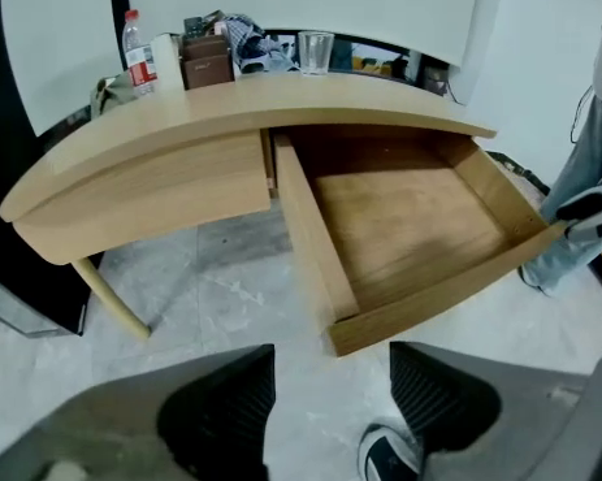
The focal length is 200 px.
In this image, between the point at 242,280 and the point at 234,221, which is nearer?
the point at 242,280

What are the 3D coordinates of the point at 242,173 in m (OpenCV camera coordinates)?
(-0.069, -0.077, 0.220)

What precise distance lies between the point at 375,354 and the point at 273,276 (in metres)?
0.343

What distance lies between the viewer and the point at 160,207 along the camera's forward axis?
0.217 meters

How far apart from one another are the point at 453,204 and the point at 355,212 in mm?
163

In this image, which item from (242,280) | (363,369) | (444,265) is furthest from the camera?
(242,280)

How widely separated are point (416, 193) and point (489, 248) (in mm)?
131

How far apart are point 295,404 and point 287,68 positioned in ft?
3.439

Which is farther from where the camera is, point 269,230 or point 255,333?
point 269,230

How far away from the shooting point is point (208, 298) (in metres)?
0.520

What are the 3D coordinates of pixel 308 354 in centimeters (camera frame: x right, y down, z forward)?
(1.4, 26.9, 42.4)

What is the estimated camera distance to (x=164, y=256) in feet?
2.006

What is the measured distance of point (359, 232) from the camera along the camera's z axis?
8.29 inches

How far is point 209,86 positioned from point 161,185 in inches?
9.72

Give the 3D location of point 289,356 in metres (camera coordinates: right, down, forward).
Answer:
(-0.032, 0.273, 0.422)

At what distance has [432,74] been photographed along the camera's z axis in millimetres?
802

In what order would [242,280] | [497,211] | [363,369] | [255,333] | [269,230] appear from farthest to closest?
1. [269,230]
2. [242,280]
3. [255,333]
4. [363,369]
5. [497,211]

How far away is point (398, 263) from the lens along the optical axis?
0.613ft

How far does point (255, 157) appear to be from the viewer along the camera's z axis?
8.26 inches

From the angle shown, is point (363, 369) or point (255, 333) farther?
point (255, 333)

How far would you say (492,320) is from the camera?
0.412 m

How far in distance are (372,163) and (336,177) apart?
3.05 inches

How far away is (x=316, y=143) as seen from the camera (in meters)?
0.317
